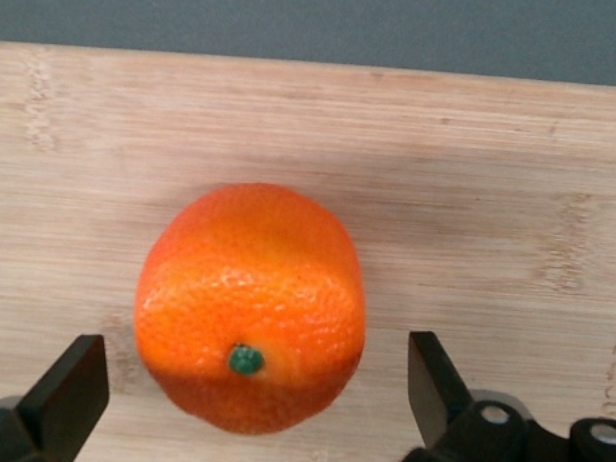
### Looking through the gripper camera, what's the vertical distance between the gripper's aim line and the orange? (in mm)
up by 35mm

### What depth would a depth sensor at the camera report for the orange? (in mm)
~125mm

